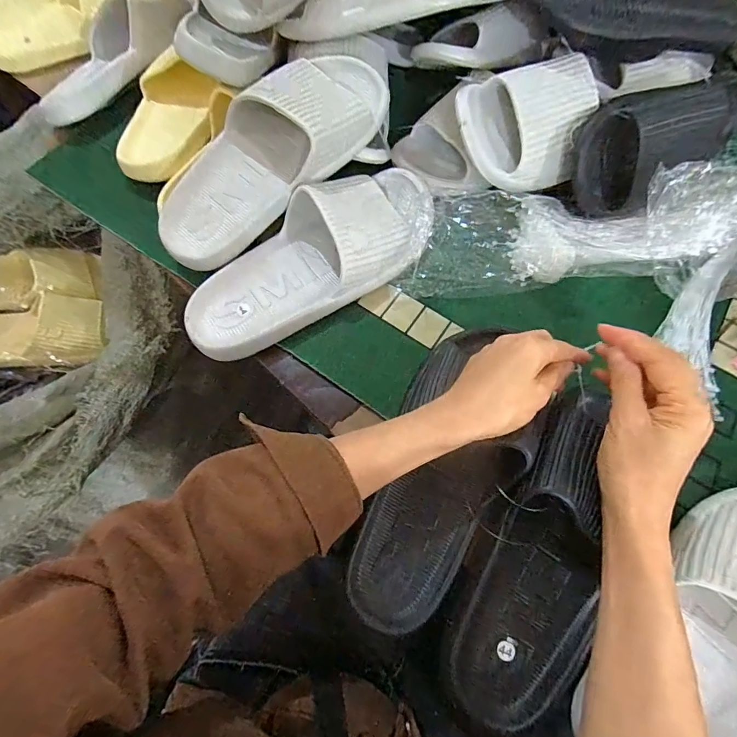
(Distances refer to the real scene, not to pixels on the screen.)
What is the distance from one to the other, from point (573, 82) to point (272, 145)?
0.983ft

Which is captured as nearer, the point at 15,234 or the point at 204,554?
the point at 204,554

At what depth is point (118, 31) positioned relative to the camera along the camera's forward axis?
501 millimetres

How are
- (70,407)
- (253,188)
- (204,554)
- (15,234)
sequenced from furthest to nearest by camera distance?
1. (15,234)
2. (70,407)
3. (253,188)
4. (204,554)

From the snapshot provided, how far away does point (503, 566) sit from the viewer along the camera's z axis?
12.84 inches

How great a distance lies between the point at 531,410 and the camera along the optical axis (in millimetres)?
298

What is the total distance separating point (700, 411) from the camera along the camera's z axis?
0.264m

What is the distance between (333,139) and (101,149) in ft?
1.103

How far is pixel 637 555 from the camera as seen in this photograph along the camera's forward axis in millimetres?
261

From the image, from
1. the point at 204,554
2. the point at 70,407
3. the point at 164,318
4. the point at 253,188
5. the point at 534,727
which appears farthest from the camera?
the point at 164,318

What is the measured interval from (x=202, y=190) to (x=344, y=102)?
162mm

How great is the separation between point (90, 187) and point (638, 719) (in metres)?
0.749

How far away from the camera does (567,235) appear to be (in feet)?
1.295

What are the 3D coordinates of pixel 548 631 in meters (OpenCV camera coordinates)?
(0.135, 0.197, 0.305)

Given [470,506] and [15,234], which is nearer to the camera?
[470,506]

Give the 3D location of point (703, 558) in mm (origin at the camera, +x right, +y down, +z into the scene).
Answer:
(249, 141, 302)

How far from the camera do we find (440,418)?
0.933 feet

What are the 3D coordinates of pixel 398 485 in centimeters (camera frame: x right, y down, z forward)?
(2.4, 9.6, 33.3)

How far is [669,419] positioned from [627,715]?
17.5 centimetres

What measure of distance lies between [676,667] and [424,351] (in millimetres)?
281

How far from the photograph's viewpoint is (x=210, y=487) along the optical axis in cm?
24.5

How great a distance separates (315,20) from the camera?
0.441 metres

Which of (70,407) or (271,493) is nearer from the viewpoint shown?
(271,493)
